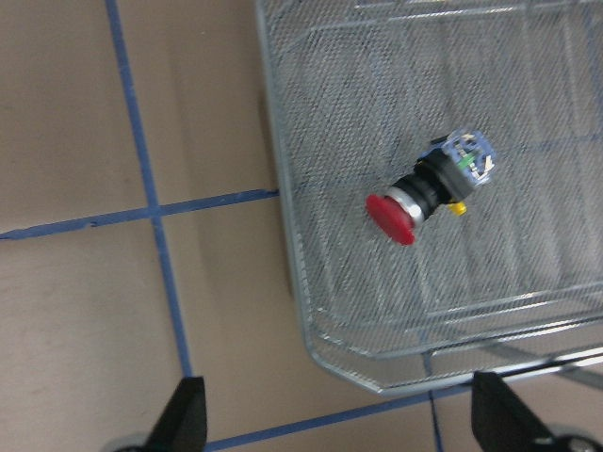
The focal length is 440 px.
the spot at pixel [535, 38] depth (from camera)	445 millimeters.
the spot at pixel [436, 291] ↔ the spot at pixel [4, 263] distance	423 millimeters.
straight-line distance the spot at pixel [84, 59] to the spot at pixel [415, 418]	487 millimeters.
distance camera to the spot at pixel [84, 59]	407 millimeters.
Euclidean the spot at pixel [535, 38]–the spot at pixel [273, 218]	324 millimeters.
